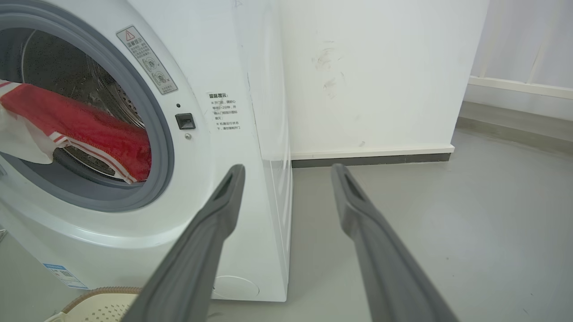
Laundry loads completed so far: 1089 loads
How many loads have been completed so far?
1089 loads

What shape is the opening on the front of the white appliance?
Round

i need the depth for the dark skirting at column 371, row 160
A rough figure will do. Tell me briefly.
It's 38 in away.

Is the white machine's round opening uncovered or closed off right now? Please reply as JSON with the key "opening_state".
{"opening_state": "uncovered"}

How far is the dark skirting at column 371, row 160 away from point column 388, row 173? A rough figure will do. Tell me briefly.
Close to 3 in.

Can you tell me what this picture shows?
A robot gripper's two fingers reach into view in front of a white front-loading machine with red and white fabric hanging out of its opening, in a room with a grey floor and white walls.

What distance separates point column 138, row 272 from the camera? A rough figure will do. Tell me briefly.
19 in.

